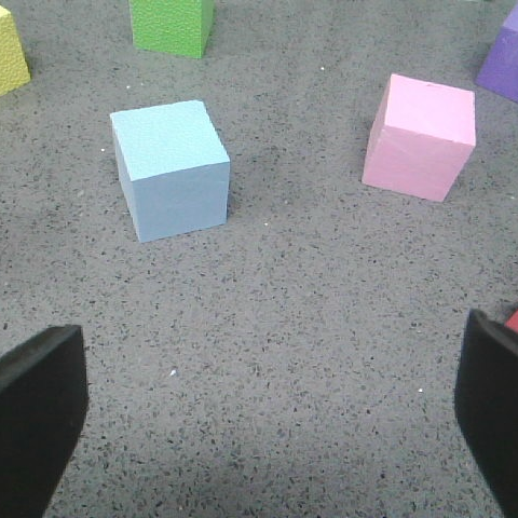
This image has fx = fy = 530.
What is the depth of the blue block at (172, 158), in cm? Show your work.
True span ≈ 8.3 cm
Edge pixels: (164, 104), (184, 232)
Span in pixels = sqrt((184 - 164)^2 + (232 - 104)^2) = 130 px
Depth = focal length * true span / span in pixels = 530 * 8.3 / 130 = 33.8 cm
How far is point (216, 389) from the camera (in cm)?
29.2
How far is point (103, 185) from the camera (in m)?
0.371
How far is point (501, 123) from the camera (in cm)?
46.6
